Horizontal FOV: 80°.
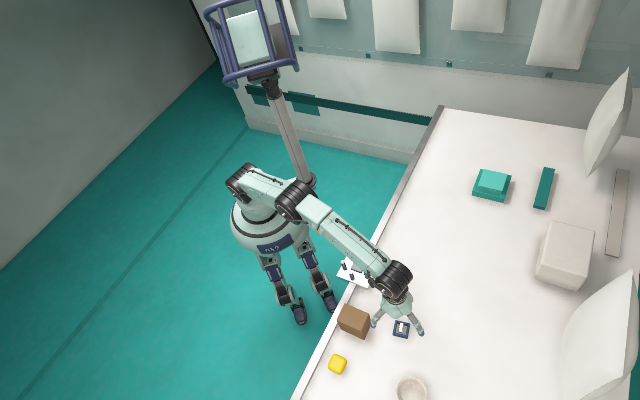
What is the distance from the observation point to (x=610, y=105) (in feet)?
3.948

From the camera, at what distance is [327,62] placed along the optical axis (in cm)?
245.9

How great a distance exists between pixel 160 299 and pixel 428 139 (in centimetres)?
201.0

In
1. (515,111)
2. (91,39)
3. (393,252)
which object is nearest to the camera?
(393,252)

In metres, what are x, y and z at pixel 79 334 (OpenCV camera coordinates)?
(-1.601, 0.895, 2.524)

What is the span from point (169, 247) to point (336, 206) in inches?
50.33

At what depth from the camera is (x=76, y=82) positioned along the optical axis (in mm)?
3164

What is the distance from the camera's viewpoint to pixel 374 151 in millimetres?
2891

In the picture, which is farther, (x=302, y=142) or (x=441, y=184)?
(x=302, y=142)

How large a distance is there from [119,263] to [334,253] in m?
1.629

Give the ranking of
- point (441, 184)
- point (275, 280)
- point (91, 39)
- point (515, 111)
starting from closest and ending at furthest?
1. point (441, 184)
2. point (275, 280)
3. point (515, 111)
4. point (91, 39)

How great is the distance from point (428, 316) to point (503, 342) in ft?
0.761

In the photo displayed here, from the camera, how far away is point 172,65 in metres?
3.916

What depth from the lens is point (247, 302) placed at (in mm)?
2408

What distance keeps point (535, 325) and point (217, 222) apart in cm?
223.4

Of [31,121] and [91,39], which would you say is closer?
[31,121]

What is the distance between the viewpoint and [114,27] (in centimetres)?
331.3

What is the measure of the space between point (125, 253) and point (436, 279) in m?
2.433

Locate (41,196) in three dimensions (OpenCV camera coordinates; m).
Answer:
(-2.322, -0.029, 3.162)

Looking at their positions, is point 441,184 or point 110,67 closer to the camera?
point 441,184

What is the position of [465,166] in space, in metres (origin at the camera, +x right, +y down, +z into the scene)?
(0.622, -0.143, 1.621)

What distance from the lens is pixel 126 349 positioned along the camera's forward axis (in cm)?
238.5

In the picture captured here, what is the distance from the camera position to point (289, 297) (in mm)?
1914
